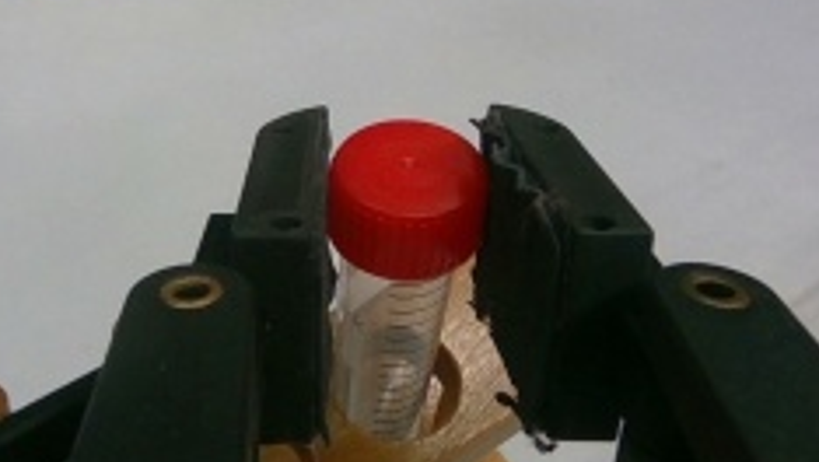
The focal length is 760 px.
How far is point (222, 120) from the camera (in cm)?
30.3
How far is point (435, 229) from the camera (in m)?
0.087
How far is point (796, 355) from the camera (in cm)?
6.1
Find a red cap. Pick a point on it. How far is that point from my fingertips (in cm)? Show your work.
Where the fingertips would meet: pixel (401, 199), depth ≈ 11.4 cm
Red cap: pixel (404, 215), depth ≈ 8.5 cm
Ahead = object depth − fingertip depth = 8.5 − 11.4 = -2.9 cm
Right of the fingertips ≈ -0.2 cm
Down from the fingertips ≈ 0.0 cm
Straight-line distance = √(ahead² + right² + down²) = √((-2.9)² + (-0.2)² + 0.0²) = 2.9 cm
